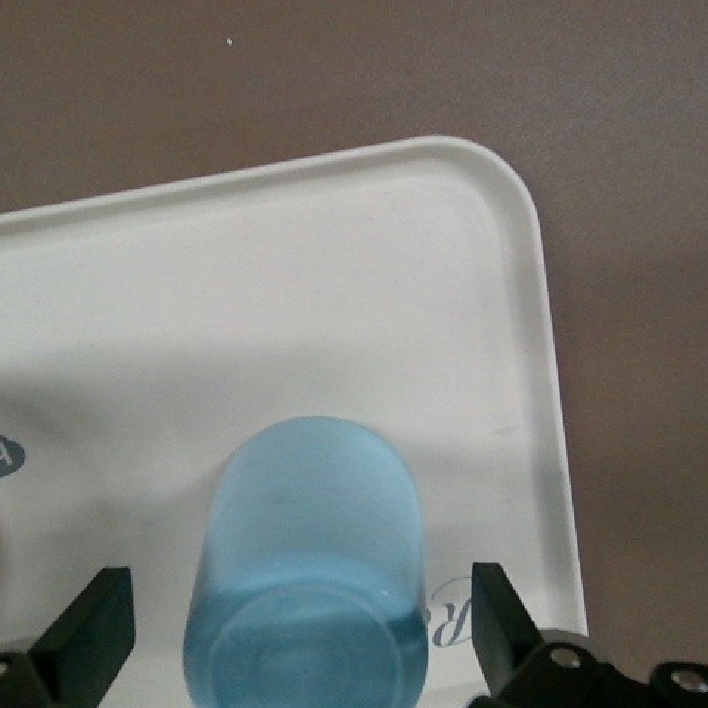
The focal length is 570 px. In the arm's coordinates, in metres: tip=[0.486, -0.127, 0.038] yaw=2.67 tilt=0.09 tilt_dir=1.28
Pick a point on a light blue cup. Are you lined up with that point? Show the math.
Light blue cup: at (309, 598)
Spot straight below the gripper: (305, 576)
Gap right in the picture: about 0.003 m
Gap up in the picture: about 0.019 m (measured in the arm's xy plane; from this camera angle, the point appears below the landing spot)
Picture right, in the arm's axes = (cos(yaw), sin(yaw)) = (cos(2.67), sin(2.67)) = (-0.891, 0.454)
Picture up, in the arm's axes = (-sin(yaw), cos(yaw)) = (-0.454, -0.891)
Move = gap right * picture right + gap up * picture up = 0.003 * (-0.891, 0.454) + 0.019 * (-0.454, -0.891) = (-0.011, -0.016) m
New position = tip + move = (0.486, -0.127) + (-0.011, -0.016) = (0.475, -0.143) m
Distance to move = sqrt((-0.011)^2 + (-0.016)^2) = 0.019 m
Lined up (within 0.02 m)? 0.019 < 0.02, so yes
